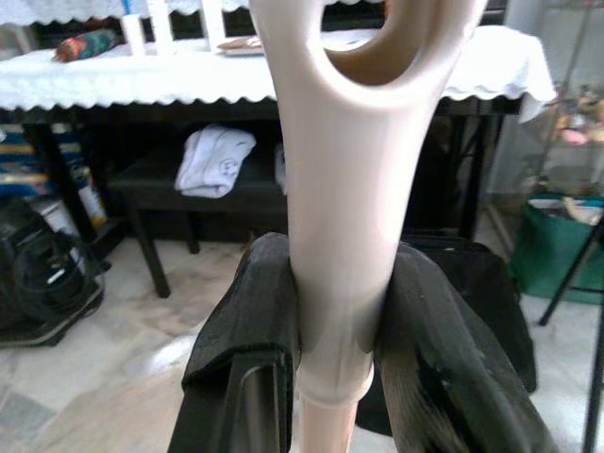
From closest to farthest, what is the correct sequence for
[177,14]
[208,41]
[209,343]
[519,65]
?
1. [209,343]
2. [519,65]
3. [208,41]
4. [177,14]

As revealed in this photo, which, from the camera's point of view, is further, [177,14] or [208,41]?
[177,14]

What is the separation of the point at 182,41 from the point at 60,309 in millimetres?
823

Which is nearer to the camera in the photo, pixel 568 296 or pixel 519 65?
pixel 519 65

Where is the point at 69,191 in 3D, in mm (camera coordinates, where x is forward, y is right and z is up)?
(1252, -777, 113)

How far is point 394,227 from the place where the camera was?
0.228 ft

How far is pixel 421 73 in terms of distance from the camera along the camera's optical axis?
5.7 cm

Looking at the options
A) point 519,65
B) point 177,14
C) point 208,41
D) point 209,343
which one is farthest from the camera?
point 177,14

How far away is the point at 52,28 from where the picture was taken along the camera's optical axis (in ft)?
3.840

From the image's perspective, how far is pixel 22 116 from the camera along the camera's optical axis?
100.1cm

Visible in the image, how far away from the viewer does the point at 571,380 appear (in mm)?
908

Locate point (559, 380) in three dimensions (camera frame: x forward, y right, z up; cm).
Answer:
(91.0, 60.3, -37.0)

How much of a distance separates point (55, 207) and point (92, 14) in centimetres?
61.3

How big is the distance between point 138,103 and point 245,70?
0.948ft

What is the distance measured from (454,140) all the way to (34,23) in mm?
1295

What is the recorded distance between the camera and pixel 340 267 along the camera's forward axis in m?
0.070

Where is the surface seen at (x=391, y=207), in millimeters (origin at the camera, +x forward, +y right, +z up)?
(66, 15, 3)

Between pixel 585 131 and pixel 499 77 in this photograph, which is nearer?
pixel 499 77

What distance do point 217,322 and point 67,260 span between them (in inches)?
47.40

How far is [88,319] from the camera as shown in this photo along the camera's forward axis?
116.9cm

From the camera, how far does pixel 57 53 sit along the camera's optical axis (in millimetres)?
914

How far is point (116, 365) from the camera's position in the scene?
101.8 centimetres

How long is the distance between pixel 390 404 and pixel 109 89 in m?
1.043
